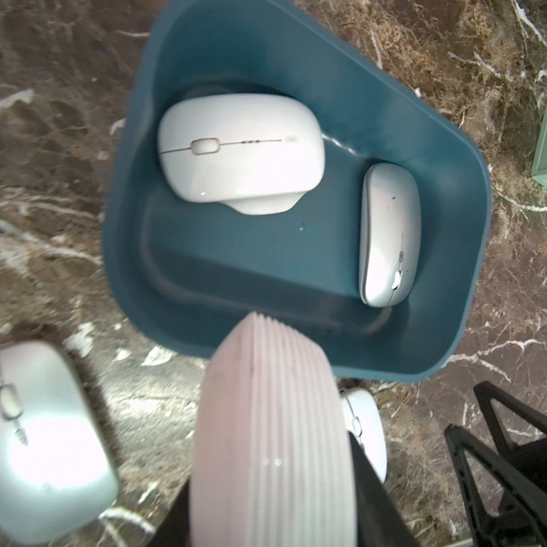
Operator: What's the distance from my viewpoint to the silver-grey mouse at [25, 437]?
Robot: About 15.5 centimeters.
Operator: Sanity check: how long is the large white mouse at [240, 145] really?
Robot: About 10.5 centimeters.
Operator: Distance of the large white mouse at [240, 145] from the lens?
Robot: About 18.0 centimeters.
